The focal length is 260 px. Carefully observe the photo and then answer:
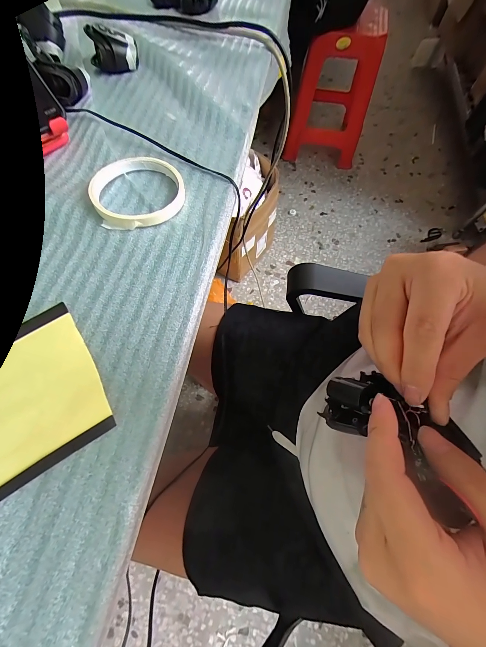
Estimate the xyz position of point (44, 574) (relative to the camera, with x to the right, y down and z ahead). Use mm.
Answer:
(-113, 143, 150)

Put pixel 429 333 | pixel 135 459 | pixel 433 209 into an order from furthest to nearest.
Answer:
pixel 433 209 → pixel 135 459 → pixel 429 333

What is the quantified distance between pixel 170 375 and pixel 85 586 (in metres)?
0.123

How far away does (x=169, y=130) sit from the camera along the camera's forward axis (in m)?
0.306

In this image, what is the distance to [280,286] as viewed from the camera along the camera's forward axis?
3.589 ft

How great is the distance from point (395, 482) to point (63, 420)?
7.71 inches

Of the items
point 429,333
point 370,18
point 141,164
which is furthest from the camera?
point 370,18

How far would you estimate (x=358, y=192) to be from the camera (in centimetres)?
131.7

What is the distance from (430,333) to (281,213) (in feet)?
4.117

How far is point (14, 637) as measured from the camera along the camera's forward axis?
0.140m

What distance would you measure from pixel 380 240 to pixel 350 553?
4.014 ft

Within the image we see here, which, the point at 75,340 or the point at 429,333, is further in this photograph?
the point at 75,340

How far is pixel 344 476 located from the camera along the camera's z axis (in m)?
0.274

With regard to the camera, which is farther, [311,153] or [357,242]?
[311,153]

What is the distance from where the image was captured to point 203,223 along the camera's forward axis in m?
0.252

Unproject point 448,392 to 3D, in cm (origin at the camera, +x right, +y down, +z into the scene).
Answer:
(12.1, 4.1, 15.6)

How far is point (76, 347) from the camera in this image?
0.195 meters

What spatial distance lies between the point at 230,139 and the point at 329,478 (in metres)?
0.390

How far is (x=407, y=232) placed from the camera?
1.217 metres

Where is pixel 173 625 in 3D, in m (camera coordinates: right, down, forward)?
(-0.181, 0.792, 0.693)

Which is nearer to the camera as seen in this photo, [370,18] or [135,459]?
[135,459]

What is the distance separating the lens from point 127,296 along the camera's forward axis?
220 millimetres

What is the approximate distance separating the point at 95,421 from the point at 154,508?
25.0 cm
